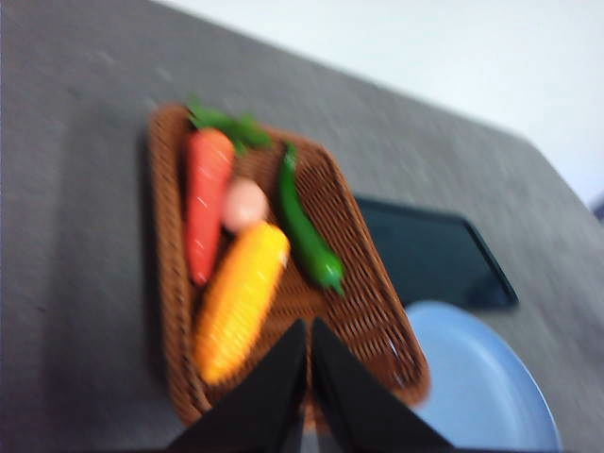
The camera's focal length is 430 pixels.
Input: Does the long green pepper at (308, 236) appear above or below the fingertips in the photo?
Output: Above
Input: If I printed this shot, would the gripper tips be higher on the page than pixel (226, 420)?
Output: Yes
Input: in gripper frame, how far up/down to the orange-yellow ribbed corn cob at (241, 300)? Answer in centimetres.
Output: 8.3 centimetres down
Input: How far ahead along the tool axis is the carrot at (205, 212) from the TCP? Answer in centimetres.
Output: 22.8 centimetres
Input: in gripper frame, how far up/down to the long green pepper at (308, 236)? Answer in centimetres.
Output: 7.8 centimetres down
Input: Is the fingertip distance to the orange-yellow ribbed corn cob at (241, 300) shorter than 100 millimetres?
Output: No
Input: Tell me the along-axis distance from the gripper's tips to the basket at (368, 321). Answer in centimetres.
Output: 21.3 centimetres
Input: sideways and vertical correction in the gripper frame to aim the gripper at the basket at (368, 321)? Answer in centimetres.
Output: 5.0 centimetres to the right / 13.5 centimetres down
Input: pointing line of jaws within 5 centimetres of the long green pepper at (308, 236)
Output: No
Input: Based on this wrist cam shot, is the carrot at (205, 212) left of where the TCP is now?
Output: Yes
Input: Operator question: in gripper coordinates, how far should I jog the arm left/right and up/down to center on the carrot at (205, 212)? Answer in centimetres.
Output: 8.6 centimetres to the left / 4.1 centimetres down
